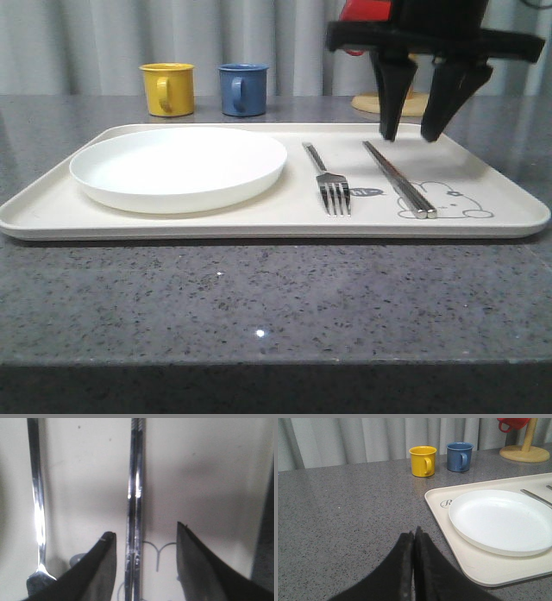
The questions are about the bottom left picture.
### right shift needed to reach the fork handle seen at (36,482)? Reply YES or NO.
NO

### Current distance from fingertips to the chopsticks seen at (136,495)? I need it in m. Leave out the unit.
0.047

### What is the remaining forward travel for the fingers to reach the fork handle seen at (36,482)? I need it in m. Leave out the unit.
0.051

